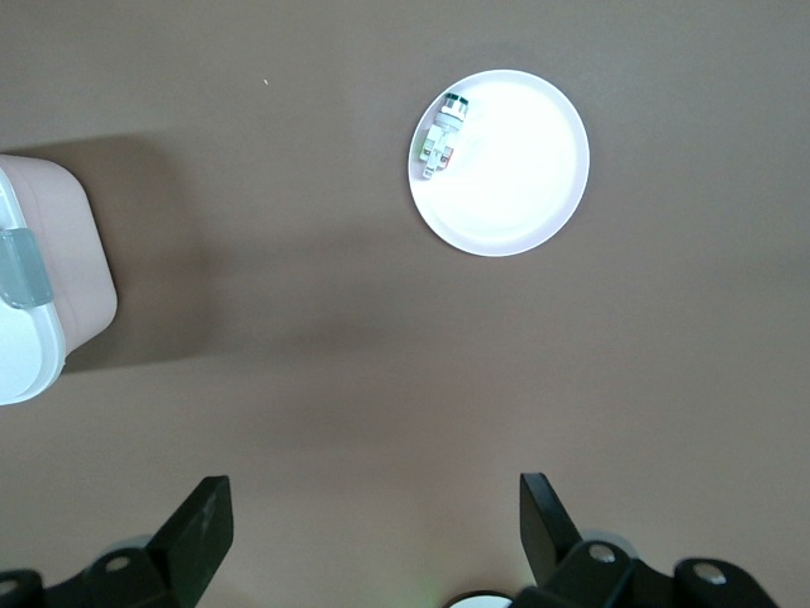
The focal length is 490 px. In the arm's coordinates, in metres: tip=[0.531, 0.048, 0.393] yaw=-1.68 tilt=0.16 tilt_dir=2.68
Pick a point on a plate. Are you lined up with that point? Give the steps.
Plate: at (510, 189)
Spot straight below the gripper: (413, 266)
Error right in the image: about 0.105 m
Error up in the image: about 0.083 m
Image right, in the arm's axes = (cos(yaw), sin(yaw)) = (cos(-1.68), sin(-1.68)) = (-0.109, -0.994)
Image up, in the arm's axes = (-sin(yaw), cos(yaw)) = (0.994, -0.109)
Move = error right * image right + error up * image up = 0.105 * (-0.109, -0.994) + 0.083 * (0.994, -0.109) = (0.071, -0.113) m
Goal = tip + move = (0.531, 0.048) + (0.071, -0.113) = (0.602, -0.065) m
Length of the move = sqrt(0.071^2 + (-0.113)^2) = 0.133 m
Lined up (within 0.02 m)? 0.133 >= 0.02, so no
